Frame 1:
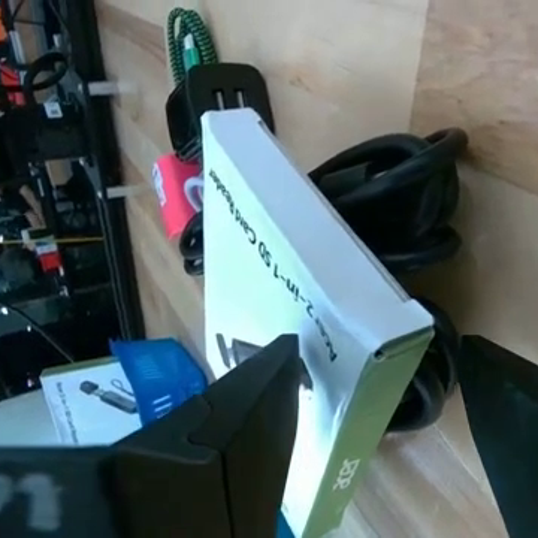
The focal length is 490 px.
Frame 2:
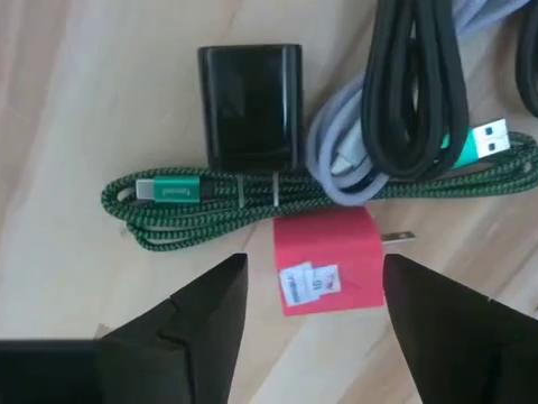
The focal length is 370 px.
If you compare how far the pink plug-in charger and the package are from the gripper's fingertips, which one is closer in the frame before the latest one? the package
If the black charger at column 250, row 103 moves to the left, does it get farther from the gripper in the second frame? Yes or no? yes
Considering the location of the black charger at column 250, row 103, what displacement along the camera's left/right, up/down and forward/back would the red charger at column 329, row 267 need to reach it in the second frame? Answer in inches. 1 in to the left / 2 in up / 1 in back
